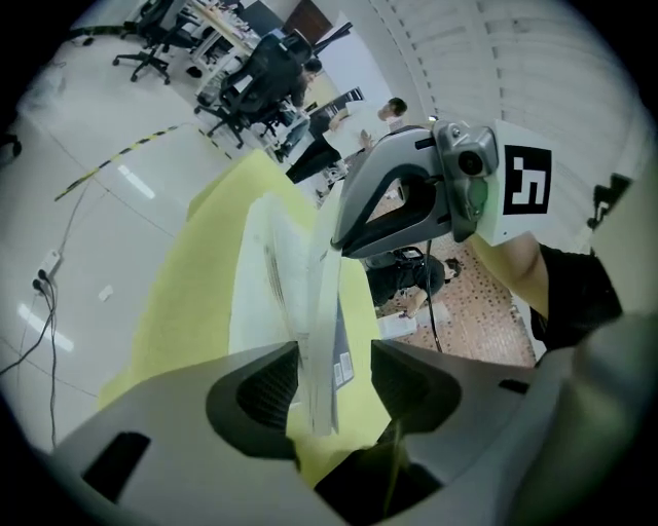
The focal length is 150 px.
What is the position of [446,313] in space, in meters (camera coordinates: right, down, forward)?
(1.617, 0.703, 1.829)

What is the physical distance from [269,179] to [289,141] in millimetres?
2119

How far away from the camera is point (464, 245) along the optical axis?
2166 millimetres

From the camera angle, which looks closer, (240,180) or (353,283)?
(240,180)

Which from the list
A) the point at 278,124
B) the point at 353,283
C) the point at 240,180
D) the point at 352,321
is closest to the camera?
the point at 240,180

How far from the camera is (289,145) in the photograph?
1777 mm

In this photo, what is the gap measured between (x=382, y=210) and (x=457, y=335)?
3027 mm

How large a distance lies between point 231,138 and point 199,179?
81.6 centimetres

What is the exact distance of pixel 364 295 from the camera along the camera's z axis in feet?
1.769

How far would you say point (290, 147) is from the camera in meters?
1.815

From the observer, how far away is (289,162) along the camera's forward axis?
7.647 feet

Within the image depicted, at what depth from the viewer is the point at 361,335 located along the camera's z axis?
1.276ft

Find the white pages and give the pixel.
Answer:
(299, 308)

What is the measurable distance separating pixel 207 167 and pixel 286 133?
1337 mm

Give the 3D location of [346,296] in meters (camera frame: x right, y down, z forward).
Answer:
(0.043, 0.089, 0.413)

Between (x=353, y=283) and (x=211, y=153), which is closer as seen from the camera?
(x=353, y=283)

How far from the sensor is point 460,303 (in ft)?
6.075

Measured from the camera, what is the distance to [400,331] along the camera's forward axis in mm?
1950
